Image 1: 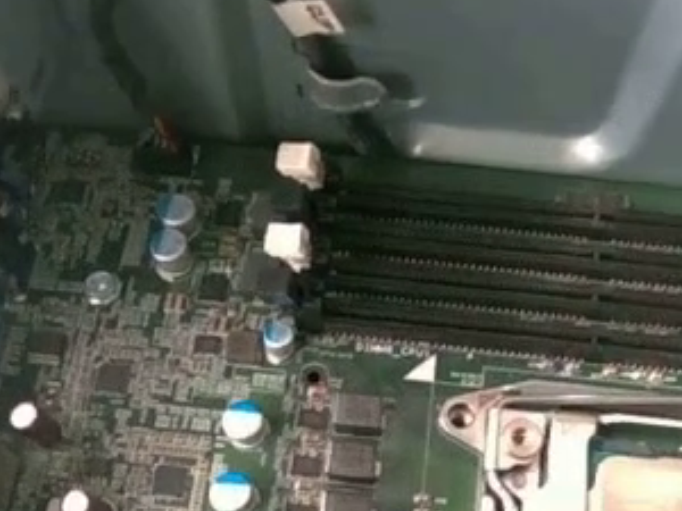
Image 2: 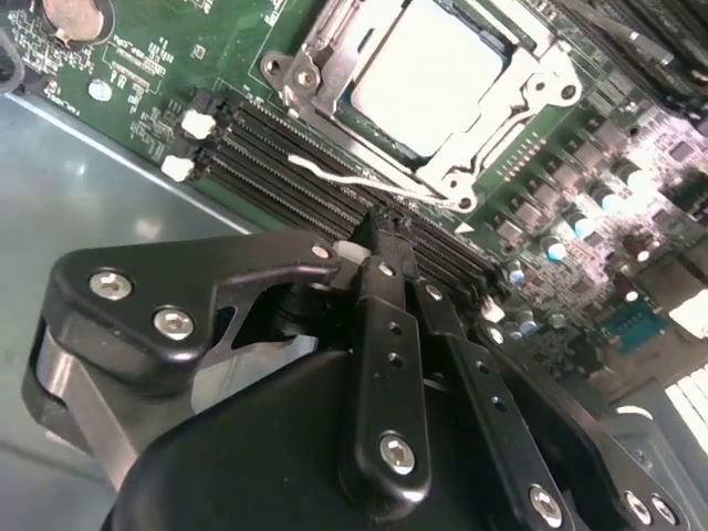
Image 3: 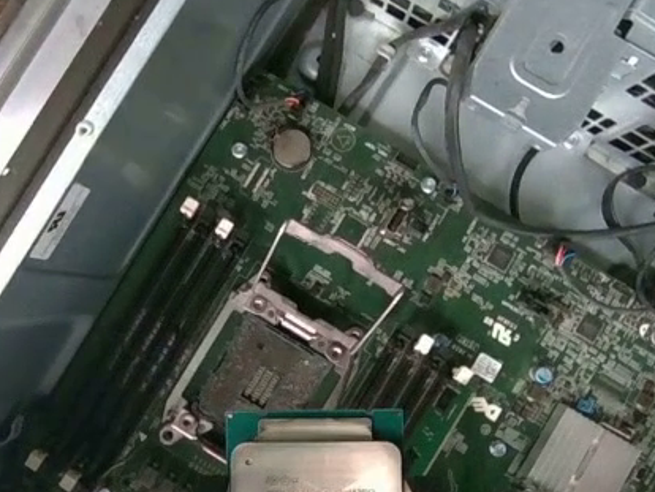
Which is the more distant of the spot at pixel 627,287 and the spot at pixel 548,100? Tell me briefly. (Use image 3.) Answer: The spot at pixel 627,287 is the more distant one.
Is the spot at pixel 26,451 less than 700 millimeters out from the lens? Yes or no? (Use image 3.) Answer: Yes
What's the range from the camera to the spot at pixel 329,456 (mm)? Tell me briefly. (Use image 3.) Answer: Close to 155 millimeters.
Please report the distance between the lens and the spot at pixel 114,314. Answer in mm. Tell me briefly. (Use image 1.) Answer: It's roughly 202 millimeters from the lens.
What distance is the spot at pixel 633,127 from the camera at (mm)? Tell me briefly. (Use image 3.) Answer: 320 millimeters from the camera.
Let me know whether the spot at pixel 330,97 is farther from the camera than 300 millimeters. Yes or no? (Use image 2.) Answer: No
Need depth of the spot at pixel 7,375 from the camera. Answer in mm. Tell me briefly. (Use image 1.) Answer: About 196 millimeters.
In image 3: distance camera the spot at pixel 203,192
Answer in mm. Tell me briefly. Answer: Roughly 327 millimeters from the viewpoint.
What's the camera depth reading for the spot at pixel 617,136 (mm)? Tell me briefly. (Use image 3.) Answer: 336 millimeters.
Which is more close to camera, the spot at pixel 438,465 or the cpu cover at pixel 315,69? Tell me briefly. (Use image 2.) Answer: Closer: the spot at pixel 438,465
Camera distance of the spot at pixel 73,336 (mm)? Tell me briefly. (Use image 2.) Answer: It's 67 millimeters away.
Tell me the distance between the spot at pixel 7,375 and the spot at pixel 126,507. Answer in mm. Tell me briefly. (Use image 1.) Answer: Best guess: 40 millimeters.
